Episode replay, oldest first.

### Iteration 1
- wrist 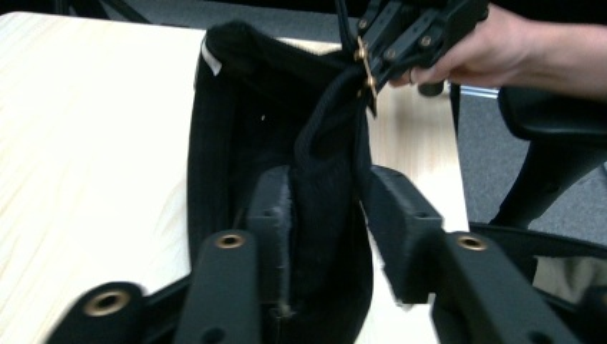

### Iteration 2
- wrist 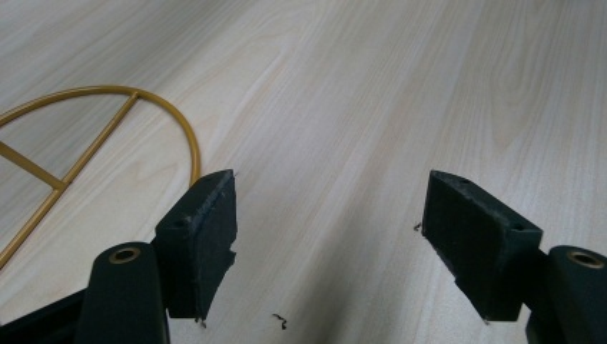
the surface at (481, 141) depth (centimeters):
19.0
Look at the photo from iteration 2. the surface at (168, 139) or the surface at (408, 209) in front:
surface at (408, 209)
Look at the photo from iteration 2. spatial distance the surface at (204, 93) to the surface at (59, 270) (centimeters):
13.0
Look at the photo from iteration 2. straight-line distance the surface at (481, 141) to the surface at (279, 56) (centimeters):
14.9
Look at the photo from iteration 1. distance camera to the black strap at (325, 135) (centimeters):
13.8
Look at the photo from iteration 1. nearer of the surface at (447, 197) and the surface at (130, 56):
surface at (447, 197)
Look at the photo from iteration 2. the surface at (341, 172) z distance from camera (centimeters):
18.1
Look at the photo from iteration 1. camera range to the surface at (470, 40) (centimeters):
24.1
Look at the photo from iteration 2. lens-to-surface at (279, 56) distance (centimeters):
23.0
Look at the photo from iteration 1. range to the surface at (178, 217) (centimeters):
27.5
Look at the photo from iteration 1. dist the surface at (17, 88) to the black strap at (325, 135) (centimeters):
41.5
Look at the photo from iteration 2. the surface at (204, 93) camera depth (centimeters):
21.3
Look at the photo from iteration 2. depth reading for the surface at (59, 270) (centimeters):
15.6
